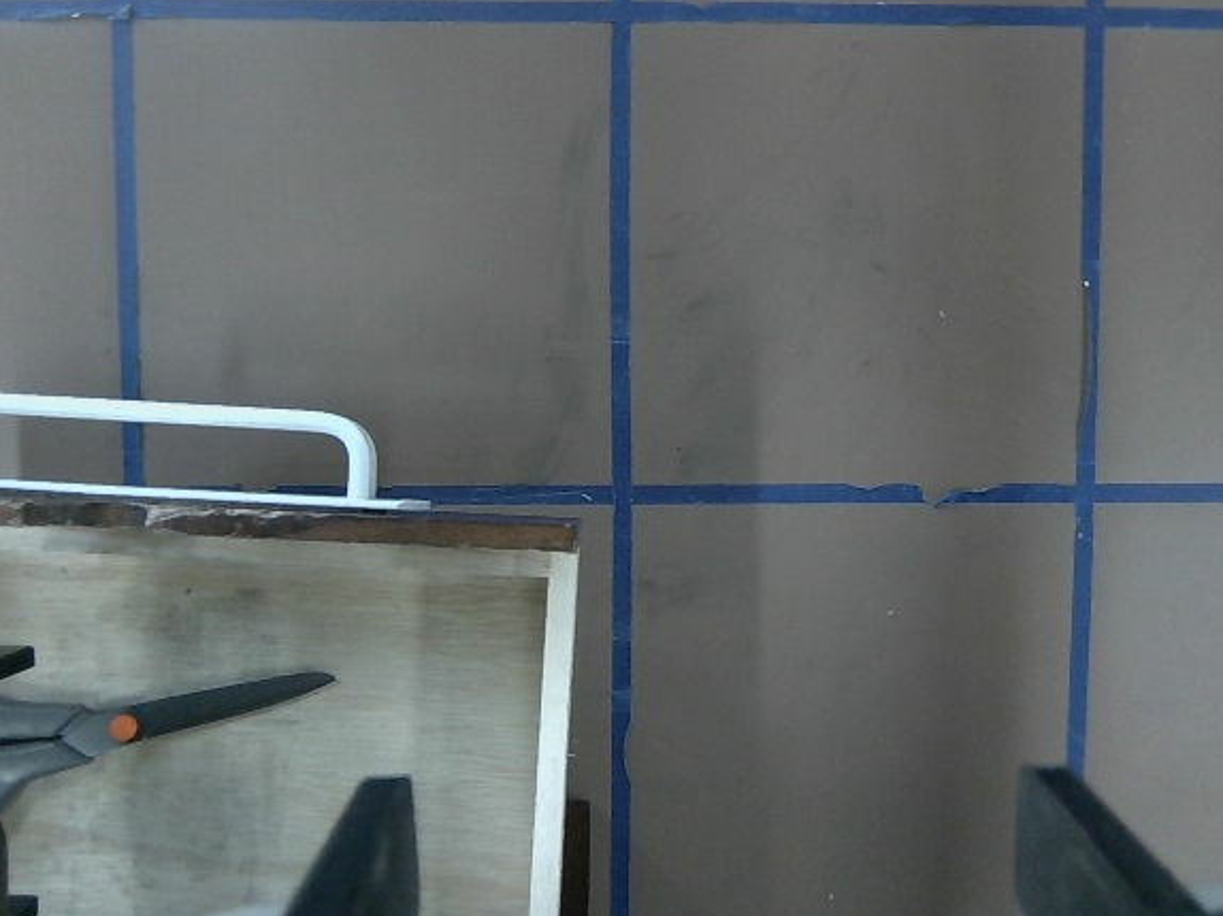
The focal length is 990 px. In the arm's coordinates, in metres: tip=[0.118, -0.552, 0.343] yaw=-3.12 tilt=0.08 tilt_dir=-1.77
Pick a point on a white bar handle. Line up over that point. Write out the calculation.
White bar handle: at (50, 407)
Going straight down, the gripper lands at: (650, 535)
Offset right in the picture ≈ -0.218 m
Offset up in the picture ≈ 0.069 m
Picture right, in the arm's axes = (cos(yaw), sin(yaw)) = (cos(-3.12), sin(-3.12)) = (-1.000, -0.022)
Picture up, in the arm's axes = (-sin(yaw), cos(yaw)) = (0.022, -1.000)
Move = offset right · picture right + offset up · picture up = -0.218 · (-1.000, -0.022) + 0.069 · (0.022, -1.000) = (0.220, -0.064) m
Target = tip + move = (0.118, -0.552) + (0.220, -0.064) = (0.338, -0.616) m
Distance to move = √(0.220² + (-0.064)²) = 0.229 m
Lined up before moving (within 0.02 m)? 0.229 ≥ 0.02, so no
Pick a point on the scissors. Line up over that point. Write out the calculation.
Scissors: at (7, 744)
Going straight down, the gripper lands at: (650, 535)
Offset right in the picture ≈ -0.246 m
Offset up in the picture ≈ -0.057 m
Picture right, in the arm's axes = (cos(yaw), sin(yaw)) = (cos(-3.12), sin(-3.12)) = (-1.000, -0.022)
Picture up, in the arm's axes = (-sin(yaw), cos(yaw)) = (0.022, -1.000)
Move = offset right · picture right + offset up · picture up = -0.246 · (-1.000, -0.022) + (-0.057) · (0.022, -1.000) = (0.245, 0.062) m
Target = tip + move = (0.118, -0.552) + (0.245, 0.062) = (0.363, -0.490) m
Distance to move = √(0.245² + 0.062²) = 0.253 m
Lined up before moving (within 0.02 m)? 0.253 ≥ 0.02, so no
